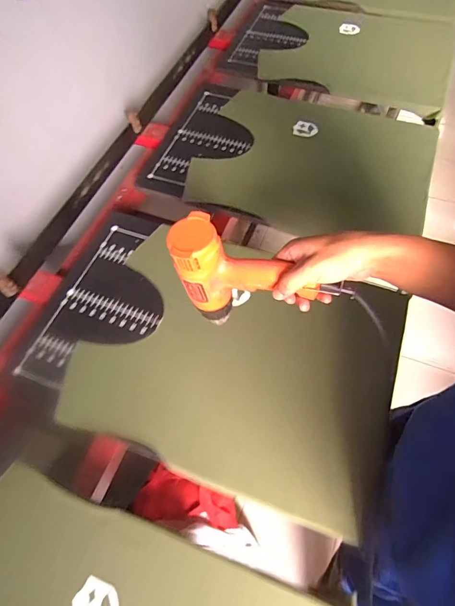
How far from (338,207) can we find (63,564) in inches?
34.35

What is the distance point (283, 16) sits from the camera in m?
1.109

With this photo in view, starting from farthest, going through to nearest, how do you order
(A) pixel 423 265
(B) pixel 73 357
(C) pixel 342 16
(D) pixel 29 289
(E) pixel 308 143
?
(C) pixel 342 16 → (E) pixel 308 143 → (D) pixel 29 289 → (B) pixel 73 357 → (A) pixel 423 265

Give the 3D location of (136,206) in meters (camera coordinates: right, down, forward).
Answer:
(-0.210, -0.222, 0.867)

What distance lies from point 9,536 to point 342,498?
0.446m

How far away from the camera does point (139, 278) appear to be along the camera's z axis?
0.686 metres

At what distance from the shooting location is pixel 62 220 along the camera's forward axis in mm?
763

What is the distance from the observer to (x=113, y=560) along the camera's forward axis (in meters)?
0.480

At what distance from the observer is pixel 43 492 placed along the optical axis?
0.516 metres

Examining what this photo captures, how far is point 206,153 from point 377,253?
577 millimetres

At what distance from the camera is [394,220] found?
3.117ft

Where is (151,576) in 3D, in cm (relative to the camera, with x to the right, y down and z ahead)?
(-9.5, 34.6, 47.6)

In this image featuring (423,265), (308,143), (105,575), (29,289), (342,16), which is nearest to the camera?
(423,265)

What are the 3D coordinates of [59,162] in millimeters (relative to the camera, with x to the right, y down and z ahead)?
(-447, -373, 1002)

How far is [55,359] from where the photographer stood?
2.000 feet

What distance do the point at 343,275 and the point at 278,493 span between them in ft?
1.047

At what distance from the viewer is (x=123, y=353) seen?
613 millimetres

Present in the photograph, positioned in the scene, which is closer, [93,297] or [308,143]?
[93,297]

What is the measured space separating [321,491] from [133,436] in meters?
0.277

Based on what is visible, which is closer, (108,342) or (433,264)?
(433,264)

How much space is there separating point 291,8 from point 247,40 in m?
0.232

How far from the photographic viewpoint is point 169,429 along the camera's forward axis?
0.562 meters

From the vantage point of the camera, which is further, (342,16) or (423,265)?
(342,16)
